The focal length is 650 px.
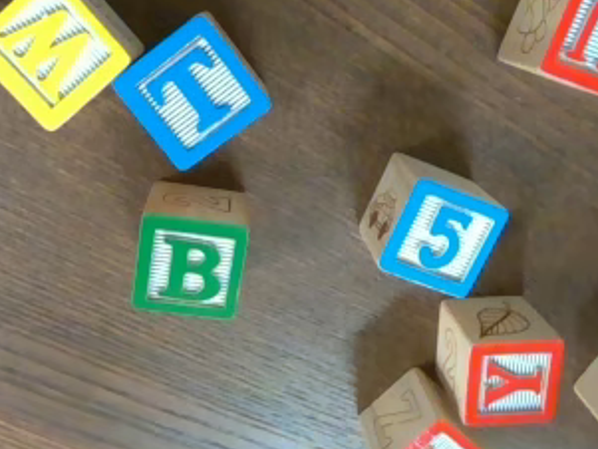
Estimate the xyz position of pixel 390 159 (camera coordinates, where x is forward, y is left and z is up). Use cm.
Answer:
(21.0, -2.9, 2.1)

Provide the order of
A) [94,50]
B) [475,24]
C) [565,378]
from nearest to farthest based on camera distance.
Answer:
[94,50], [475,24], [565,378]

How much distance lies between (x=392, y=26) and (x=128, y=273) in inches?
4.59

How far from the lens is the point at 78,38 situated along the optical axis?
0.159 meters

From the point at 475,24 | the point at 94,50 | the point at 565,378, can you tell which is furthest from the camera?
the point at 565,378

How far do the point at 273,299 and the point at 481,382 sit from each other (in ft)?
0.238

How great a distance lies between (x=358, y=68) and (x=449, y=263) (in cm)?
6.5

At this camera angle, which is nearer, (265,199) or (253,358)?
(265,199)

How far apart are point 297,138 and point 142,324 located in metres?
0.084

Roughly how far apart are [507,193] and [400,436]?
0.290 feet

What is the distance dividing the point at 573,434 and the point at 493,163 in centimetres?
11.7

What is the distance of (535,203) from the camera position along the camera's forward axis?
0.722 ft

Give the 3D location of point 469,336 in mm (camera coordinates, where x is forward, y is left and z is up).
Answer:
(206, -53, -35)

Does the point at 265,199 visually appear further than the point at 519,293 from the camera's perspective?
No

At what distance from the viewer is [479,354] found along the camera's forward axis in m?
0.203

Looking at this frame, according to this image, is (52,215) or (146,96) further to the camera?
(52,215)

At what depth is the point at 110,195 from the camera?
20.6 cm

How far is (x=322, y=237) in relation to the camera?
0.218m

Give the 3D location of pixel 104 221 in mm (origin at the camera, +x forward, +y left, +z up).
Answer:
(208, 63, 1)

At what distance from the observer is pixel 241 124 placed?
6.72 inches

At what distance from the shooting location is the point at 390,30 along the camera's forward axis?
0.640 feet

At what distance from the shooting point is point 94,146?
0.654 feet

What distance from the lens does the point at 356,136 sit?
0.676 feet
